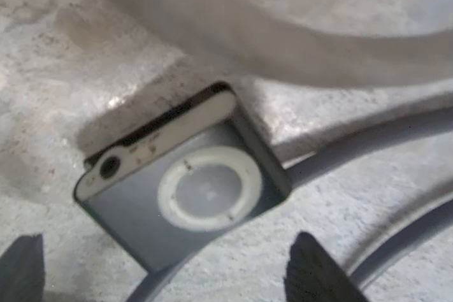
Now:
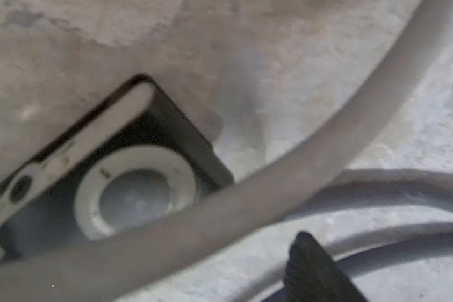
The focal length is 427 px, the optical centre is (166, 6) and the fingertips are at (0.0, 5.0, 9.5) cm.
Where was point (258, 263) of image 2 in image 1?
[430, 174]
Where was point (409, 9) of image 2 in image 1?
out of view
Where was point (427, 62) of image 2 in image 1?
out of view
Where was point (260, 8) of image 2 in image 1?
out of view
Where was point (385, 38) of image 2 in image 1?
out of view
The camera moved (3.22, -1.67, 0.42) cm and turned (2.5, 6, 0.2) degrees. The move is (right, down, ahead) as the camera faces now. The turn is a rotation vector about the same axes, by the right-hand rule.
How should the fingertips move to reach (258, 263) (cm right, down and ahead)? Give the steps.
Match in image 1: (430, 174)
Lens distortion: small
Corrected for the turn = (430, 174) rotated by (-2.5, -6, -0.2) degrees = (376, 185)
Shift in x = 376 - 258 = 118 px
Pixels from centre = 376 - 166 = 210 px
Depth = (focal length * move right - pixels from centre * move ahead) / shift = (427 * 3.22 - 210 * 0.42) / 118 = (1374.94 - 88.2) / 118 = 1286.74 / 118 = 10.9 cm
Right of the camera ~ 2.4 cm
Down from the camera ~ 6.2 cm
Offset = (right, down, depth) - fingertips = (2.4, 6.2, 10.9) - (0.0, 5.0, 9.5) = (2.4, 1.2, 1.4) cm
Would closing now pinch that exact spot? maybe
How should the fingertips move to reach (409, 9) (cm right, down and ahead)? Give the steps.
Match in image 1: out of view, so can't triangulate
Depth ~ 8.5 cm
Right of the camera = (x - centre x) * depth / focal length = (409 - 166) * 8.5 / 427 = 4.8 cm
Down from the camera = (y - centre y) * depth / focal length = (9 - 6) * 8.5 / 427 = 0.1 cm
Offset = (right, down, depth) - fingertips = (4.8, 0.1, 8.5) - (0.0, 5.0, 9.5) = (4.8, -4.9, -1.0) cm
Would closing now pinch that exact spot? no
